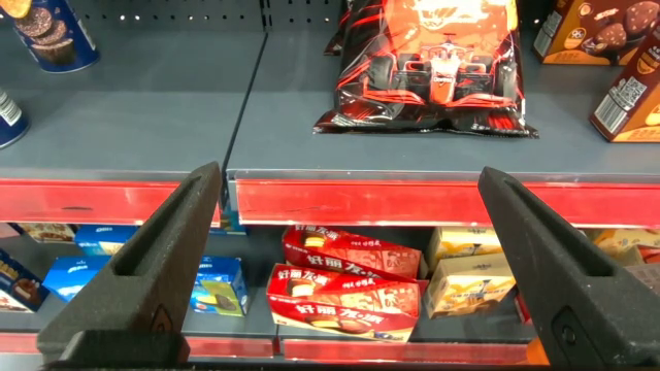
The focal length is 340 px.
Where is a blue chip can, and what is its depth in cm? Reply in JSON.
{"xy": [52, 31], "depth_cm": 37.1}
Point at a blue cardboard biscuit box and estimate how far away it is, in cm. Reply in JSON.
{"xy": [219, 297], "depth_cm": 55.9}
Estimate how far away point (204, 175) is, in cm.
10.8
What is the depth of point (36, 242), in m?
0.707
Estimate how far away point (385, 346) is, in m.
0.578
